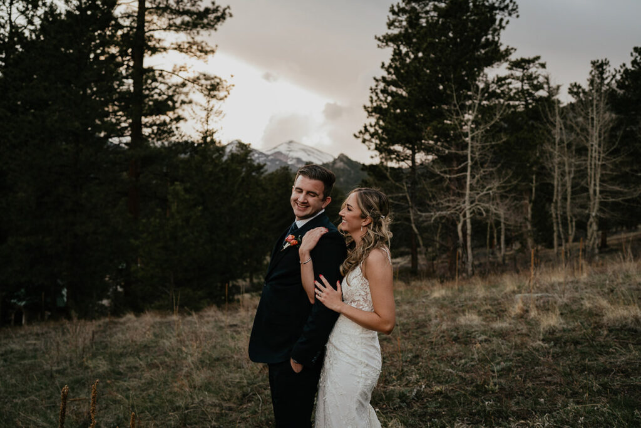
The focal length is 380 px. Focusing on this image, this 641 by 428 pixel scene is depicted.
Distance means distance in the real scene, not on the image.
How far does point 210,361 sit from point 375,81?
52.7 ft

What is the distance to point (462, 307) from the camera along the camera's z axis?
23.2 feet

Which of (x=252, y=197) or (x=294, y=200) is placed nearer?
(x=294, y=200)

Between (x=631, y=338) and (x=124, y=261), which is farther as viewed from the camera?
(x=124, y=261)

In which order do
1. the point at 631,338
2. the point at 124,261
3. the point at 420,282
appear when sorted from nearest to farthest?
1. the point at 631,338
2. the point at 124,261
3. the point at 420,282

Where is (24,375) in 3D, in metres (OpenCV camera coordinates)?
(-4.21, 2.29, 5.41)

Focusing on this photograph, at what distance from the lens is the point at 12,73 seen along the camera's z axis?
367 inches

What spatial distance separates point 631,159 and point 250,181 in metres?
22.3

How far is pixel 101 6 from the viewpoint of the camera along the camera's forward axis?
1055 cm

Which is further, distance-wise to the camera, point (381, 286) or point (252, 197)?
point (252, 197)

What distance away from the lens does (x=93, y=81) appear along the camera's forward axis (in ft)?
33.0

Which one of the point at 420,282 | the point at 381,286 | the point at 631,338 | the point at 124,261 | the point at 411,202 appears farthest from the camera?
the point at 411,202

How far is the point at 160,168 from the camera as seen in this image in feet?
40.7

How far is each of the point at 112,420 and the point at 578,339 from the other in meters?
5.29

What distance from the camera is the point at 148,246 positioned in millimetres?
9375

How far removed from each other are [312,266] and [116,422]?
10.5ft

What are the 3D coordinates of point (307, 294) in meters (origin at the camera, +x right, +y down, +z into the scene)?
(-0.08, 0.46, 2.20)

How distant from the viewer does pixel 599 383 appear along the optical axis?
3.48m

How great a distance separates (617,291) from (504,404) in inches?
163

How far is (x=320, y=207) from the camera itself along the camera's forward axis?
234cm

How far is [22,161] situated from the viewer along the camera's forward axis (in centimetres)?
902

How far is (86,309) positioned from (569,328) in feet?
35.8

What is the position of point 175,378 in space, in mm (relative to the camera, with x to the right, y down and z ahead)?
(-1878, 2125, 4922)
